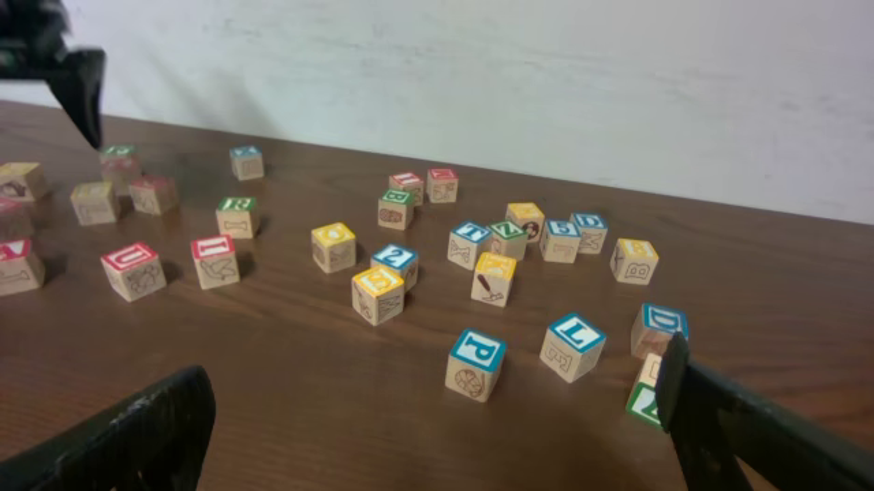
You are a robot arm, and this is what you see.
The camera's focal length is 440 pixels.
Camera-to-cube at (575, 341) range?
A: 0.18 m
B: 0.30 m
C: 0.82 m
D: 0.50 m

B

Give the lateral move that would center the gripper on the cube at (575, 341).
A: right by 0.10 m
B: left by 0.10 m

A

